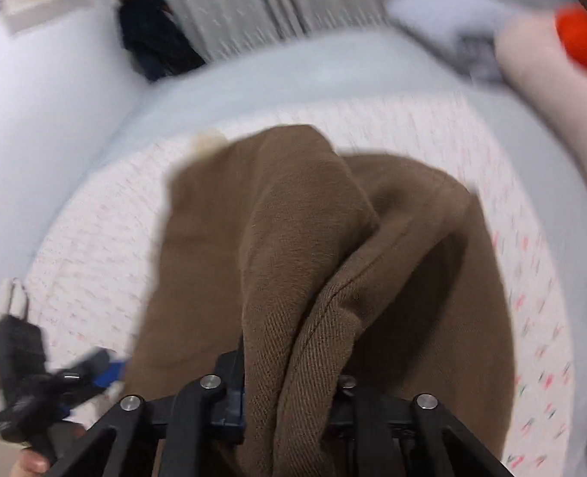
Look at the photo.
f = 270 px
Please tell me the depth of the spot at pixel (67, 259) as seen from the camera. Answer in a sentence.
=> The spot at pixel (67, 259) appears at a camera distance of 47.6 centimetres.
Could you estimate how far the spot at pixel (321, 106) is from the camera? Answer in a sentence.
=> The spot at pixel (321, 106) has a depth from the camera of 49.8 centimetres.
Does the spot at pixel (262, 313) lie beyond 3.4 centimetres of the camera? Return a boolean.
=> True
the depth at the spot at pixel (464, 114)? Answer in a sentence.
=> The distance from the camera to the spot at pixel (464, 114) is 36.6 centimetres.
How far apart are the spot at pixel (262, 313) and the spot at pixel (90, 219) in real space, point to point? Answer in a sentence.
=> In the real scene, the spot at pixel (262, 313) and the spot at pixel (90, 219) are separated by 69.4 centimetres, point to point.
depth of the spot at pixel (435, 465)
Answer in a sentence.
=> The spot at pixel (435, 465) has a depth from the camera of 3.8 centimetres.
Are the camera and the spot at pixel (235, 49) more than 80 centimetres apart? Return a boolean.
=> True
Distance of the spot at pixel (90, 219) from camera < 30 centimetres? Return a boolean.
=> False
